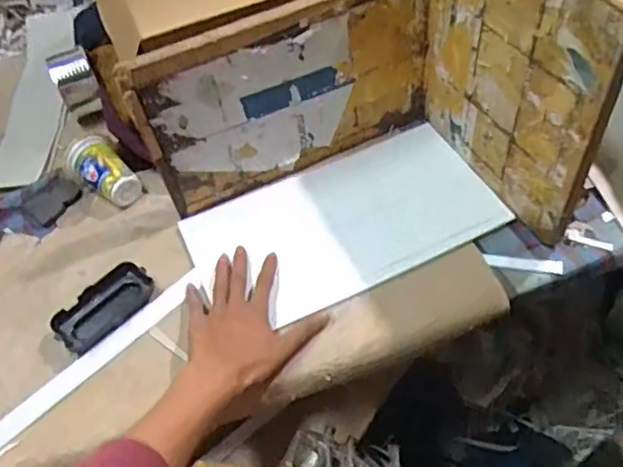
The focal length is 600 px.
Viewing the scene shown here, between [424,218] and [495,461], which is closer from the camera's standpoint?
[424,218]

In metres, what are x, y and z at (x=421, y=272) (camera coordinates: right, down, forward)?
(0.124, 0.043, 0.666)

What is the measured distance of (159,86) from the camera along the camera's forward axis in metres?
0.605

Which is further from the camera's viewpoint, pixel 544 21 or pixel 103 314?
pixel 103 314

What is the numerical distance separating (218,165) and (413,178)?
239mm

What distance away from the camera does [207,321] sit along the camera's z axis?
0.617 m

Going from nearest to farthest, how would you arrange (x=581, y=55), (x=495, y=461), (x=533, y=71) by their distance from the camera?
1. (x=581, y=55)
2. (x=533, y=71)
3. (x=495, y=461)

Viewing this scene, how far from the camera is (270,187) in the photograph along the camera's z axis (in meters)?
0.751

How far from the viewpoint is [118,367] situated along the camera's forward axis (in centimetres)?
62.4

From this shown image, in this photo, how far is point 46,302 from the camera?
0.665 metres

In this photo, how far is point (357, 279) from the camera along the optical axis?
0.663 meters

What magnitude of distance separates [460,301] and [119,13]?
515 millimetres

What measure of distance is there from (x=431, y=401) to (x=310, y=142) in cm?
67.0

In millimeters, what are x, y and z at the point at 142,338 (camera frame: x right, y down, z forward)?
(-180, 111, 641)

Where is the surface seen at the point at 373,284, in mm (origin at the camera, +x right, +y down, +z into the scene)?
(69, 56, 657)

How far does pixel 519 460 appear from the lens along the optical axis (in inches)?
40.60

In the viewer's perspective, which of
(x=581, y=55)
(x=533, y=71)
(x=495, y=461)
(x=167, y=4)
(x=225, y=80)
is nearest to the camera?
(x=581, y=55)

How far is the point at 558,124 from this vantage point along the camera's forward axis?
1.841 feet

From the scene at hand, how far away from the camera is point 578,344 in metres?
1.117

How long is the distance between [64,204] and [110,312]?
19.0 cm

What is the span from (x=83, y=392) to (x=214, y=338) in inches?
5.87

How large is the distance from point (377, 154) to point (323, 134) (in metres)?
0.081
